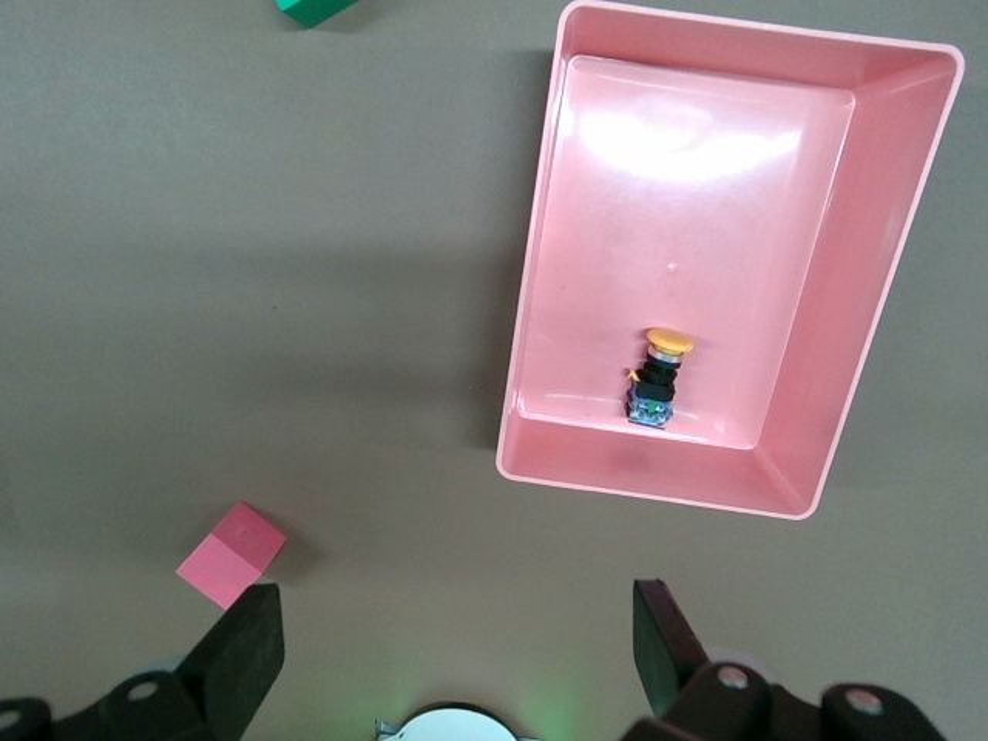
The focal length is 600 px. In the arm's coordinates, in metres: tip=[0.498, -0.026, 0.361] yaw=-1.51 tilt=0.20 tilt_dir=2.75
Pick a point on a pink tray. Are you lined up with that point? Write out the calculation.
Pink tray: pixel (735, 165)
Spot straight below the gripper: (512, 341)
Gap right in the picture ≈ 0.170 m
Gap up in the picture ≈ 0.122 m
Picture right, in the arm's axes = (cos(yaw), sin(yaw)) = (cos(-1.51), sin(-1.51)) = (0.061, -0.998)
Picture up, in the arm's axes = (-sin(yaw), cos(yaw)) = (0.998, 0.061)
Move = gap right * picture right + gap up * picture up = 0.170 * (0.061, -0.998) + 0.122 * (0.998, 0.061) = (0.132, -0.162) m
Target = tip + move = (0.498, -0.026) + (0.132, -0.162) = (0.630, -0.188) m
Length of the move = sqrt(0.132^2 + (-0.162)^2) = 0.209 m
Lined up (within 0.02 m)? 0.209 >= 0.02, so no
